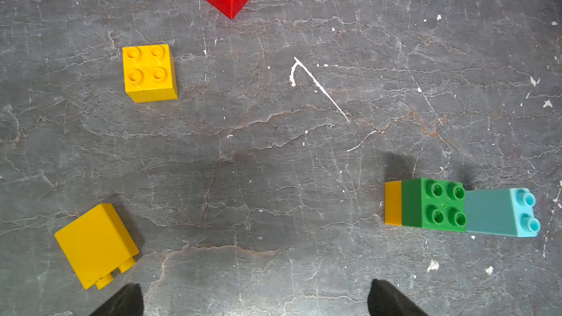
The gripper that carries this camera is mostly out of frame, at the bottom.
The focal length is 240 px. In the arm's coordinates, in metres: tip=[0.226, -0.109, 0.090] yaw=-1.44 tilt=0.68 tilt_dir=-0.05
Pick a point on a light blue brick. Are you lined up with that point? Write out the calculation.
Light blue brick: at (498, 210)
Spot straight below the gripper: (240, 262)
Gap right in the image ≈ 0.187 m
Gap up in the image ≈ 0.034 m
Image right, in the arm's axes = (cos(yaw), sin(yaw)) = (cos(-1.44), sin(-1.44)) = (0.130, -0.991)
Image up, in the arm's axes = (-sin(yaw), cos(yaw)) = (0.991, 0.130)
Move = gap right * image right + gap up * image up = 0.187 * (0.130, -0.991) + 0.034 * (0.991, 0.130) = (0.058, -0.181) m
Goal = tip + move = (0.226, -0.109) + (0.058, -0.181) = (0.284, -0.290) m
Distance to move = sqrt(0.058^2 + (-0.181)^2) = 0.190 m
Lined up (within 0.02 m)? 0.190 >= 0.02, so no
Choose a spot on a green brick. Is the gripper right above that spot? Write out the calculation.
Green brick: at (432, 198)
Spot straight below the gripper: (240, 262)
Gap right in the image ≈ 0.124 m
Gap up in the image ≈ 0.041 m
Image right, in the arm's axes = (cos(yaw), sin(yaw)) = (cos(-1.44), sin(-1.44)) = (0.130, -0.991)
Image up, in the arm's axes = (-sin(yaw), cos(yaw)) = (0.991, 0.130)
Move = gap right * image right + gap up * image up = 0.124 * (0.130, -0.991) + 0.041 * (0.991, 0.130) = (0.057, -0.118) m
Goal = tip + move = (0.226, -0.109) + (0.057, -0.118) = (0.283, -0.227) m
Distance to move = sqrt(0.057^2 + (-0.118)^2) = 0.131 m
Lined up (within 0.02 m)? 0.131 >= 0.02, so no
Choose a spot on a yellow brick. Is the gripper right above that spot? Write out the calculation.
Yellow brick: at (97, 245)
Spot straight below the gripper: (240, 262)
Gap right in the image ≈ -0.091 m
Gap up in the image ≈ 0.013 m
Image right, in the arm's axes = (cos(yaw), sin(yaw)) = (cos(-1.44), sin(-1.44)) = (0.130, -0.991)
Image up, in the arm's axes = (-sin(yaw), cos(yaw)) = (0.991, 0.130)
Move = gap right * image right + gap up * image up = -0.091 * (0.130, -0.991) + 0.013 * (0.991, 0.130) = (0.001, 0.092) m
Goal = tip + move = (0.226, -0.109) + (0.001, 0.092) = (0.227, -0.017) m
Distance to move = sqrt(0.001^2 + 0.092^2) = 0.092 m
Lined up (within 0.02 m)? 0.092 >= 0.02, so no
